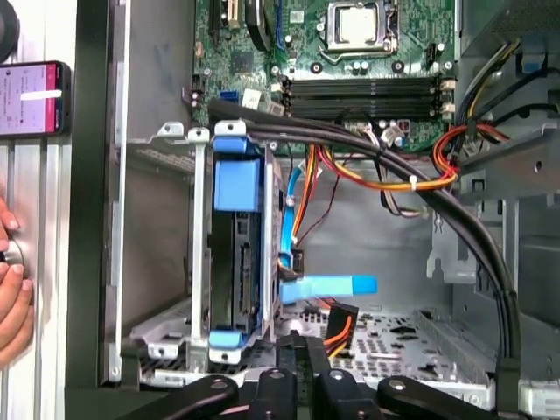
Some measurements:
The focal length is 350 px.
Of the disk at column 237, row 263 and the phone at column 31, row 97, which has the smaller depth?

disk

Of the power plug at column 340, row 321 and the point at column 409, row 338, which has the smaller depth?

power plug at column 340, row 321

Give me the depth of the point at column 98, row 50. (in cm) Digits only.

18.1

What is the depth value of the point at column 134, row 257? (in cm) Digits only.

23.8

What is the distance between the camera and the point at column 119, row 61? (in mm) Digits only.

186

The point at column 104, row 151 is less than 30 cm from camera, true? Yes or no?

yes

